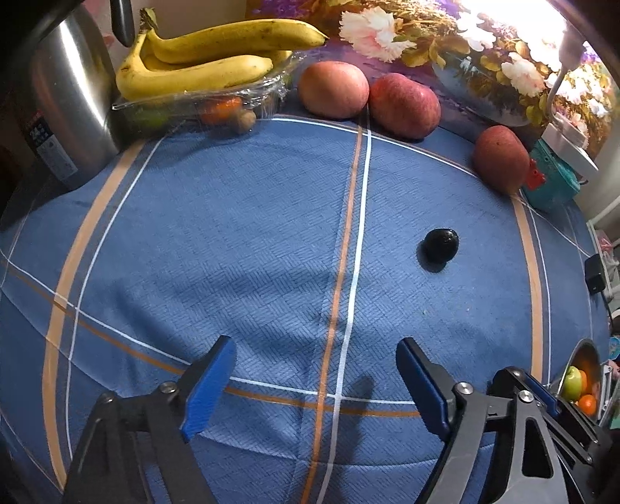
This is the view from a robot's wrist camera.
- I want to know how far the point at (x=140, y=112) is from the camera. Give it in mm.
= 144
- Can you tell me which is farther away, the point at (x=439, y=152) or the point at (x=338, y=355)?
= point at (x=439, y=152)
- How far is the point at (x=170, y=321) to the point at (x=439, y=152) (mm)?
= 290
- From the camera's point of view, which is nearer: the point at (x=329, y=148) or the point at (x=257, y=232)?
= point at (x=257, y=232)
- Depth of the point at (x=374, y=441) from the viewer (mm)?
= 113
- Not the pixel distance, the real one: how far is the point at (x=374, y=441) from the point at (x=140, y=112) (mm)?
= 330
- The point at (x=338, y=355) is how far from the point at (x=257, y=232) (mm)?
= 92
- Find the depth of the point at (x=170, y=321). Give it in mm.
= 123
